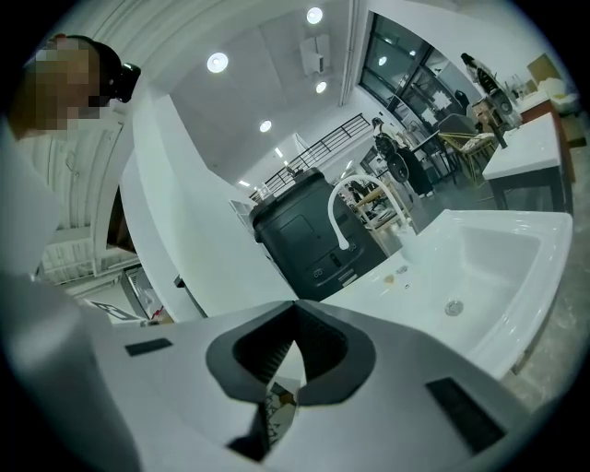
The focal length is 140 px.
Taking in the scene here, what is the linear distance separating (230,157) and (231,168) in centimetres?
47.9

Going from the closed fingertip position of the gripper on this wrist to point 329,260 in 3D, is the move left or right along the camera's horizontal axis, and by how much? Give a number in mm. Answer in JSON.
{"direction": "right", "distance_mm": 187}

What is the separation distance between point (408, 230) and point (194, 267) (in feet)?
2.248

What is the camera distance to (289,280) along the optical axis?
0.773 m

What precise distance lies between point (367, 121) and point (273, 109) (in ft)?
13.042

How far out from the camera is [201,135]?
3.545 meters

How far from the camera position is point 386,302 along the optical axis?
1.187 ft

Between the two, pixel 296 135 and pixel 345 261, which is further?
pixel 296 135

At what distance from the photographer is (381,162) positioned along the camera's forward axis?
4.593m

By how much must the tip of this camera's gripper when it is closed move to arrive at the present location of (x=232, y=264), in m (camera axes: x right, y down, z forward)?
(-0.181, 0.041, 0.283)

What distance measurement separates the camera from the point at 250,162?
5.562 metres

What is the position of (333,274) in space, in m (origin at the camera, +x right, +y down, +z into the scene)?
(0.203, 0.225, 0.722)

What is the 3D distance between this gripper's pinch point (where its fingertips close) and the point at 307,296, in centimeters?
70.1

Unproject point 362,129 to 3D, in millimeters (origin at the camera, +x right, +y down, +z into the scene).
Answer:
(2861, -4414, 4809)

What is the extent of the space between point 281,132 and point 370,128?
3.821 m

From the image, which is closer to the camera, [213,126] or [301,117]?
[213,126]

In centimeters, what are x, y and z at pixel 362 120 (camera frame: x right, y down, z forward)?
(291.1, -489.3, 473.2)

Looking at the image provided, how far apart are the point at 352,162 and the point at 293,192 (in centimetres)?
581.6

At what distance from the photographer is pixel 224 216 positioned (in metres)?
0.508

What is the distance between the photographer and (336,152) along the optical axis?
5.183 m

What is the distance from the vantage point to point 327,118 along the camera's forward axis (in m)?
4.993

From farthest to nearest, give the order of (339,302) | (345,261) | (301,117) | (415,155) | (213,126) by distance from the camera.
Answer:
1. (301,117)
2. (213,126)
3. (415,155)
4. (345,261)
5. (339,302)

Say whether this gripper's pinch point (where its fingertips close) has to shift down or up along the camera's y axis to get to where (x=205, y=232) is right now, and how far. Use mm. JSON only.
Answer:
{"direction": "up", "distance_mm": 53}

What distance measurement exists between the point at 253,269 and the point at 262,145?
627.8cm

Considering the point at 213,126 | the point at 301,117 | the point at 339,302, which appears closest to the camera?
the point at 339,302

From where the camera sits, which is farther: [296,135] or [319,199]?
[296,135]

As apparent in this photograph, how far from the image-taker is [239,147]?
16.086 ft
